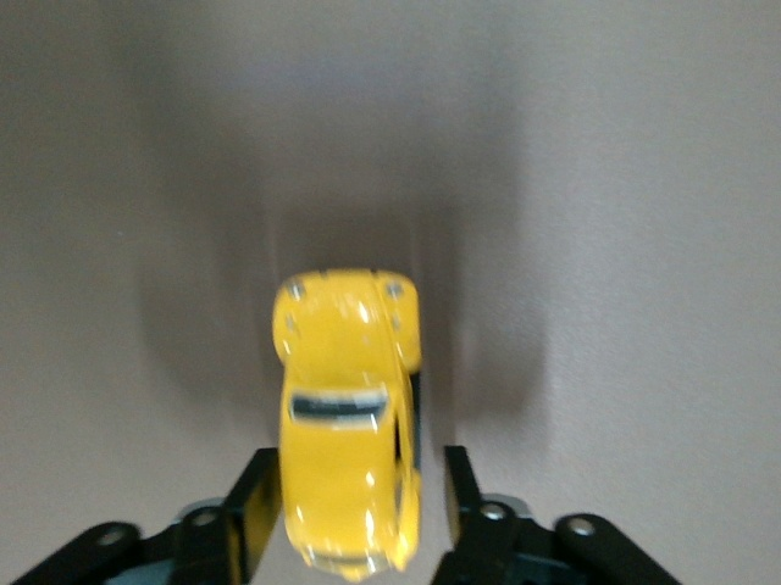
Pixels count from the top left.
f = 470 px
<question>Up or down in my own frame, to aim at the car near (348, 427)?</question>
<answer>Up</answer>
